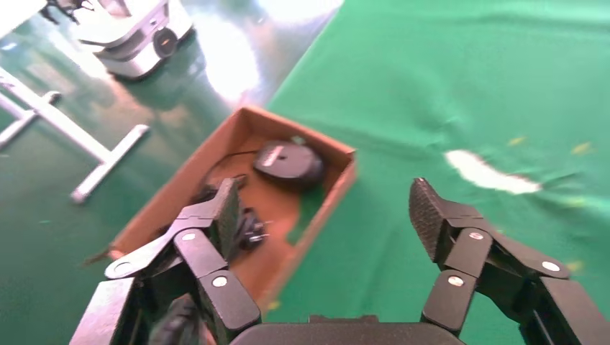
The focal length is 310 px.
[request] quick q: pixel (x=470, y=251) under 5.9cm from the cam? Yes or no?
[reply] No
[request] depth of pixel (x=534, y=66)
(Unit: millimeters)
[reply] 421mm
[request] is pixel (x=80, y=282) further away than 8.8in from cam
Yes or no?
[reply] Yes
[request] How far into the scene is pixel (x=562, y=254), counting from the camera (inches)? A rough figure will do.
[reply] 12in
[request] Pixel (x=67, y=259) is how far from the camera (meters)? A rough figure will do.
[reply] 0.45m
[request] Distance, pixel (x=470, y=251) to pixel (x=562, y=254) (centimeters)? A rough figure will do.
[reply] 29cm
